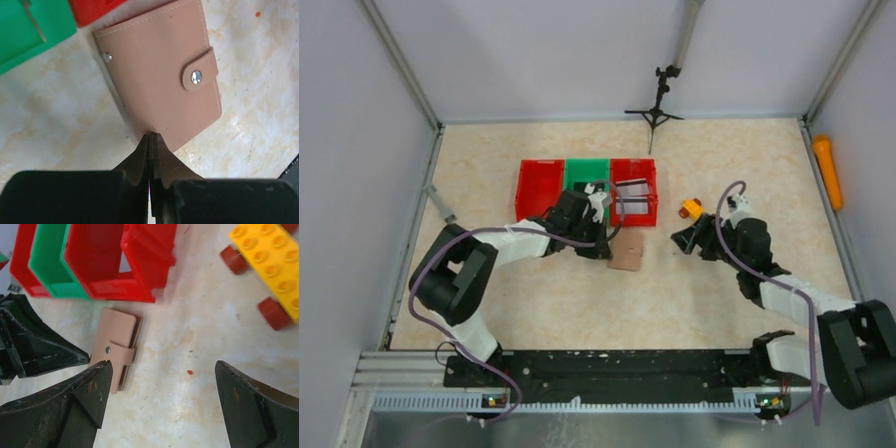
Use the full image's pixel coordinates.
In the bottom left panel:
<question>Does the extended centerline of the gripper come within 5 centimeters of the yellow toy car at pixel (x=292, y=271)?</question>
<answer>no</answer>
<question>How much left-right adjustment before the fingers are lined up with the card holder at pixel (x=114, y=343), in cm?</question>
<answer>6.6 centimeters to the left</answer>
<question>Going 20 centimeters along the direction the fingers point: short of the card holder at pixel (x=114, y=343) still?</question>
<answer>no</answer>
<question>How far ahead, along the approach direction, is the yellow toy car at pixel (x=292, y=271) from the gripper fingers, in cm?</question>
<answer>around 4.7 centimeters</answer>
